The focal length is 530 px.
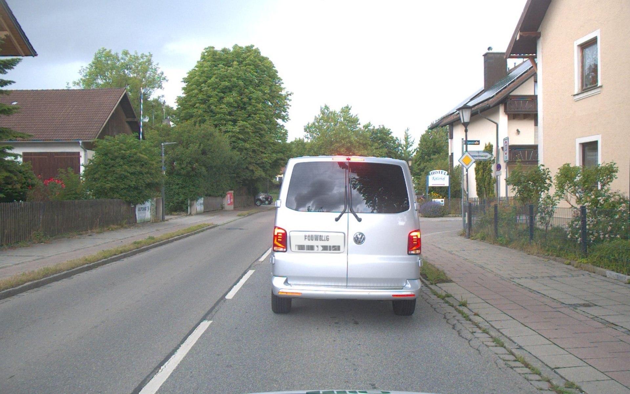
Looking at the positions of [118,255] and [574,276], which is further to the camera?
[118,255]

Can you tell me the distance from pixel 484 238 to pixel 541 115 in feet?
16.6

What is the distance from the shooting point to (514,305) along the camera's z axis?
722cm

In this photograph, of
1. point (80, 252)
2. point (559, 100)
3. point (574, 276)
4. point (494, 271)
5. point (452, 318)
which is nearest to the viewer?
point (452, 318)

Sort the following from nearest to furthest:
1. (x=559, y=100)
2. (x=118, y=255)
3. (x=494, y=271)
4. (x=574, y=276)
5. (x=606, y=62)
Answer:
(x=574, y=276) < (x=494, y=271) < (x=118, y=255) < (x=606, y=62) < (x=559, y=100)

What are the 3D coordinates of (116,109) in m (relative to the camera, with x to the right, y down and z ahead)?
(-15.82, -6.28, 41.24)

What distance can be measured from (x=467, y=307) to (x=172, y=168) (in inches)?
1128

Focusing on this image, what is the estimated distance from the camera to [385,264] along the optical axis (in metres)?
6.05

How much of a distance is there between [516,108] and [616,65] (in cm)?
2141

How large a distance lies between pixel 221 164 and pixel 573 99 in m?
27.0

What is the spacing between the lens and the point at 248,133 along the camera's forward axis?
45.9 m

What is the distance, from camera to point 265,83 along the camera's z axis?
49.2 metres

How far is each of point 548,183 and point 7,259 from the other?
13.7m

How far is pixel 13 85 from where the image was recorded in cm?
1432

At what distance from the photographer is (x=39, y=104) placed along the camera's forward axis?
39435 millimetres

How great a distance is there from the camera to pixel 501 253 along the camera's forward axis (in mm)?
12660

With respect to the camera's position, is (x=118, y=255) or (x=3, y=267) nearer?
(x=3, y=267)

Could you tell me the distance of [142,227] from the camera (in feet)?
73.3

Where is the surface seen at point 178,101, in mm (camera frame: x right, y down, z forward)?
(-12544, -7747, 46876)

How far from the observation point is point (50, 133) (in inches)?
1411

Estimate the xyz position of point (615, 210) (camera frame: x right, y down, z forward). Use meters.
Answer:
(6.12, 0.33, 10.97)

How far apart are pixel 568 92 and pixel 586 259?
26.5ft
